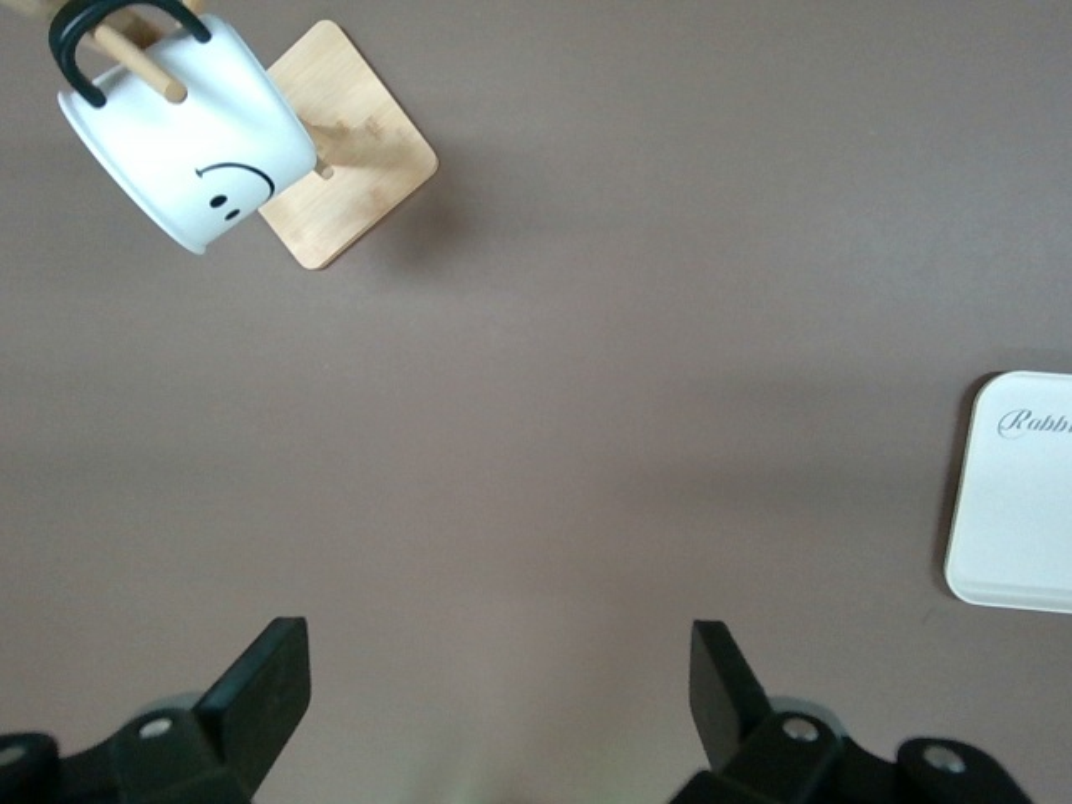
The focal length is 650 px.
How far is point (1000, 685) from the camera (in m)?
0.626
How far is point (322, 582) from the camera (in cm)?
66.0
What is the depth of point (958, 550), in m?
0.602
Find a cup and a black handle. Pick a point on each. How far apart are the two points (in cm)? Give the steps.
Cup: pixel (203, 159), depth ≈ 30.8 cm
Black handle: pixel (64, 34), depth ≈ 27.7 cm
Difference in the image plane ≈ 6.0 cm
Depth difference = 30.8 - 27.7 = 3.1 cm
Total distance = sqrt(difference in the image plane^2 + depth difference^2) = sqrt(6.0^2 + 3.1^2) = 6.8 cm
